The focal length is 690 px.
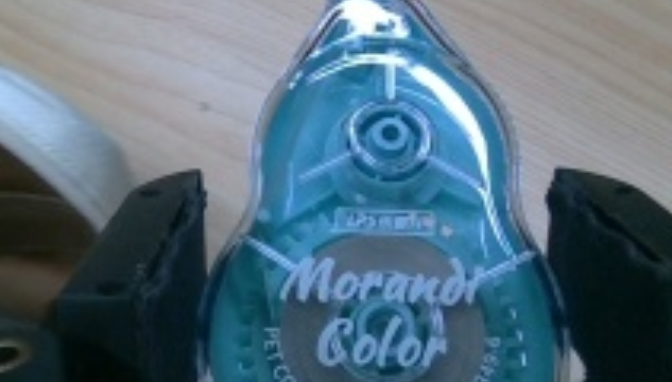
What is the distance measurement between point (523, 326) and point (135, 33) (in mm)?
239

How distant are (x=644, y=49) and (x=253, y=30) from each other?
0.16 metres

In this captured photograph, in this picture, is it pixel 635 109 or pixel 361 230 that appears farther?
pixel 635 109

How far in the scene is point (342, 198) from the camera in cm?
8.6

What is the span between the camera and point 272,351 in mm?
84

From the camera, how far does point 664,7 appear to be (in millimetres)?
299

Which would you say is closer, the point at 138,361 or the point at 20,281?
the point at 138,361

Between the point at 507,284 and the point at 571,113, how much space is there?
20.7 cm

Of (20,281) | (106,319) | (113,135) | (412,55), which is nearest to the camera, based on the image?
(106,319)

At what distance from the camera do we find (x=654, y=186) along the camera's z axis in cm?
26.3

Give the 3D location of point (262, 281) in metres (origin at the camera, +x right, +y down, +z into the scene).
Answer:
(-0.009, 0.011, 0.085)

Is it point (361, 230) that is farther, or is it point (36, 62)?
point (36, 62)

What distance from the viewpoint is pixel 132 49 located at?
28.0cm

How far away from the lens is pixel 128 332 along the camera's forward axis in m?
0.07

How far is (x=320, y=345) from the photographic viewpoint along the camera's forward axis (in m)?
0.08

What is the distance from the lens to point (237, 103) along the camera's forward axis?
27.0cm

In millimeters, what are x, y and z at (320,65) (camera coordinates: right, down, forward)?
(-2, -17, 90)

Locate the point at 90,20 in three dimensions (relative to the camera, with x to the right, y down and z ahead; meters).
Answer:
(-0.103, -0.071, 0.285)

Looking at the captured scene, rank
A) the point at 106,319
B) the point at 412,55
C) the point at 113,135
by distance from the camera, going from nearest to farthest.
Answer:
the point at 106,319, the point at 412,55, the point at 113,135

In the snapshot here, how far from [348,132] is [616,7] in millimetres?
252

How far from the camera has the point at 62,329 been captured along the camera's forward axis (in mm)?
68

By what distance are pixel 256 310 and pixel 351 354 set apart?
0.01 metres
